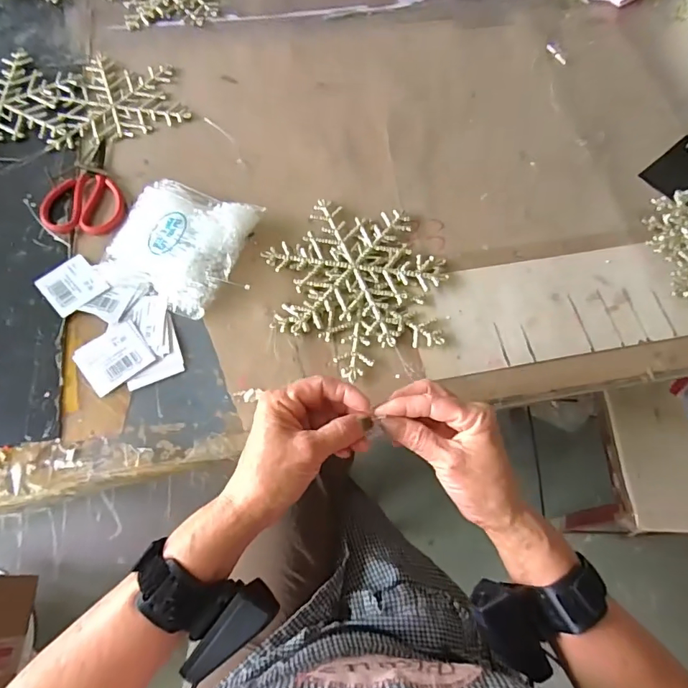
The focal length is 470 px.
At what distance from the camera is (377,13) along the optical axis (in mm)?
685

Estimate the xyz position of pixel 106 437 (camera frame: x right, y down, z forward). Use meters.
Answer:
(-0.208, 0.082, 0.412)

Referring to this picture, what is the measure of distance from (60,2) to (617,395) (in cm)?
98.0

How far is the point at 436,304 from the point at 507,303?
0.241 ft

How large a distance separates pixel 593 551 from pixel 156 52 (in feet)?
3.995

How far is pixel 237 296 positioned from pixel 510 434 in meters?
0.853

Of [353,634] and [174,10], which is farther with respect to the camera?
[174,10]

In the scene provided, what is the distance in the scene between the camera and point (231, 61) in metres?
0.628

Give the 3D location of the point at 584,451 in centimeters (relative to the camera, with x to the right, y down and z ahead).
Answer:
(58.9, 26.3, 114.8)

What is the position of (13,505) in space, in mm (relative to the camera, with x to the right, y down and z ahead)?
(-277, 136, 393)

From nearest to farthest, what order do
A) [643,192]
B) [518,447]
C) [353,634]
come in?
[353,634] < [643,192] < [518,447]

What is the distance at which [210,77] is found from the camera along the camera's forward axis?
613mm

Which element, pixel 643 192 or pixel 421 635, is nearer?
pixel 421 635

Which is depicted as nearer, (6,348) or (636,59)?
(6,348)

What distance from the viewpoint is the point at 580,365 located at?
449mm

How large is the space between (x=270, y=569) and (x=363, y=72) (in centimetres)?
61.0

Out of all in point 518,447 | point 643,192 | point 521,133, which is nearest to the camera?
point 643,192

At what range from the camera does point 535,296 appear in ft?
1.591

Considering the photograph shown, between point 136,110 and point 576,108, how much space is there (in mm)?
560

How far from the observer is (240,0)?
0.686m

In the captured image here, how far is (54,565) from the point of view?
1.000 m

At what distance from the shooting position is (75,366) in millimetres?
434

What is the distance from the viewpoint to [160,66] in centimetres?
61.7
